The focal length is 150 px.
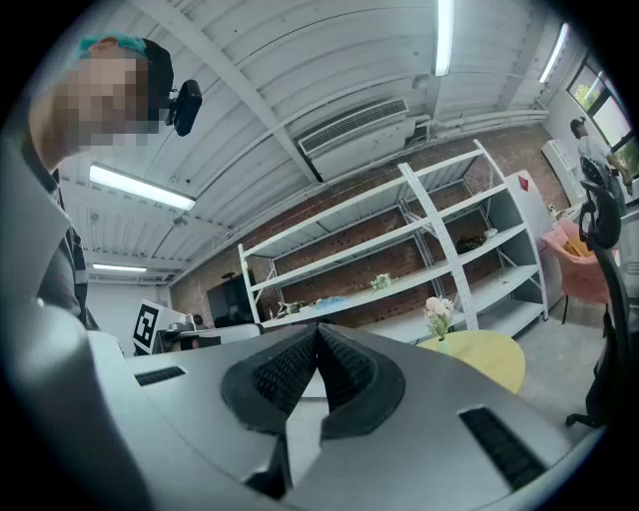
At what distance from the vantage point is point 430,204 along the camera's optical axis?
1.089 m

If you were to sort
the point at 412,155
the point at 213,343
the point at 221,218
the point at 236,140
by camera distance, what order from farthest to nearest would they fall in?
the point at 221,218, the point at 412,155, the point at 236,140, the point at 213,343

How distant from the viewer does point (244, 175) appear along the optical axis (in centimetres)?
180.8

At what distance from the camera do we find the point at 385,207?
177.3cm

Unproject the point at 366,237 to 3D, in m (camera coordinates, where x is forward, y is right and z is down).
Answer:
(1.891, 0.603, -0.198)

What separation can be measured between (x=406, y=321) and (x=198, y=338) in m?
1.691

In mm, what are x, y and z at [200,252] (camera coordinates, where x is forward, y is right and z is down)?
(3174, -2967, -9)

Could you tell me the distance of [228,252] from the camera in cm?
273.9

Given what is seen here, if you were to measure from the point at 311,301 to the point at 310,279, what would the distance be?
305mm

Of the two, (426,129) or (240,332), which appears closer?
(240,332)

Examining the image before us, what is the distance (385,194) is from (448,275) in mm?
1240

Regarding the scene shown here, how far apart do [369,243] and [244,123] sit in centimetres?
170.7

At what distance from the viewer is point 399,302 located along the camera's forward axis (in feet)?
5.409

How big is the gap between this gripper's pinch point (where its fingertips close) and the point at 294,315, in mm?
1461

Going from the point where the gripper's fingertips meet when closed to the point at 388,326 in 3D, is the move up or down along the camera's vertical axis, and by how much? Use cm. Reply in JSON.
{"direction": "down", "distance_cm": 72.9}

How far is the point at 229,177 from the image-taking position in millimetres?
1735

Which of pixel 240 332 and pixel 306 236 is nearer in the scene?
pixel 240 332

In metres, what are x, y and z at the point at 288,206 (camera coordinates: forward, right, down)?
(2.274, -0.499, -0.723)

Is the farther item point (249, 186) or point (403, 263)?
point (249, 186)

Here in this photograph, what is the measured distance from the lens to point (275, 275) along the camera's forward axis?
221.5 cm

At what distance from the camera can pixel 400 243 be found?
1.731m

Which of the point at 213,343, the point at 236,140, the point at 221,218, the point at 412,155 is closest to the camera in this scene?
the point at 213,343

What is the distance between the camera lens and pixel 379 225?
1.851 metres

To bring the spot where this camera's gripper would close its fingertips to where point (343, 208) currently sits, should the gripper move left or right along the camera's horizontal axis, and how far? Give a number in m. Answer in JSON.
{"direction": "right", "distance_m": 0.226}

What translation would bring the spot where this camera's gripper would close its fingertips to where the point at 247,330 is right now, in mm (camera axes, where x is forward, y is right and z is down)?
(49, -79, 39)

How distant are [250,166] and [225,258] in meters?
1.906

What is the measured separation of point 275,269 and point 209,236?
6.218 feet
